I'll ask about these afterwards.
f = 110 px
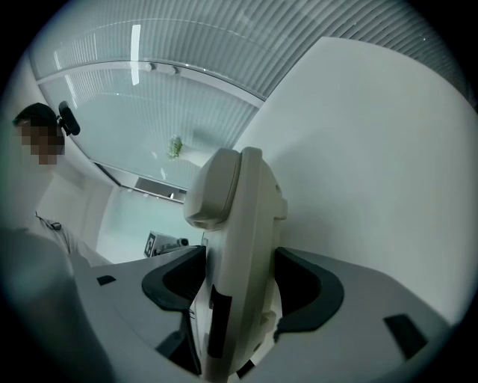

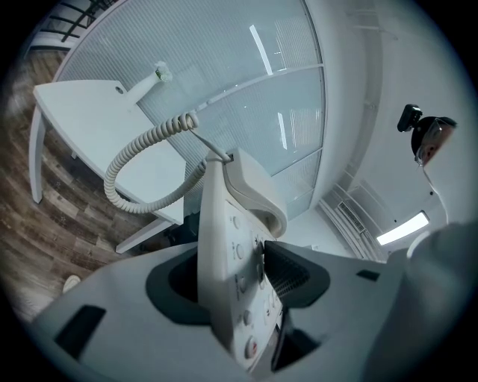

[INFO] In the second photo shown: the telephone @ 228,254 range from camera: 58 millimeters
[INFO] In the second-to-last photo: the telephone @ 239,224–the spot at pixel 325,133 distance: 145 millimeters
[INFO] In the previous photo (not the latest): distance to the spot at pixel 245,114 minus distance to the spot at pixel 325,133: 290 millimeters
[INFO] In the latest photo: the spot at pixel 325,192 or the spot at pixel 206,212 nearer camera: the spot at pixel 206,212
